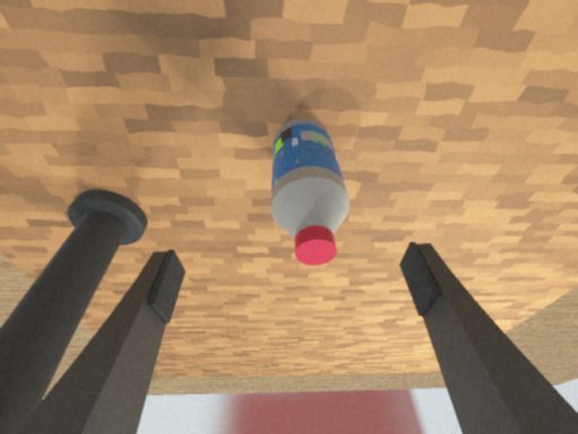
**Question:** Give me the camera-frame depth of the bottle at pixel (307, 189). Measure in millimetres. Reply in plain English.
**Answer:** 195 mm, roughly.

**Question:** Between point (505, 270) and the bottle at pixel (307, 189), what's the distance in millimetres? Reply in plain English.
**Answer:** That's roughly 504 mm.

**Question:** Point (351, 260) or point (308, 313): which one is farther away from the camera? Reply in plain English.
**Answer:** point (308, 313)

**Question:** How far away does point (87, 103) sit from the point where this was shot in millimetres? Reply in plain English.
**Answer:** Maybe 256 mm.

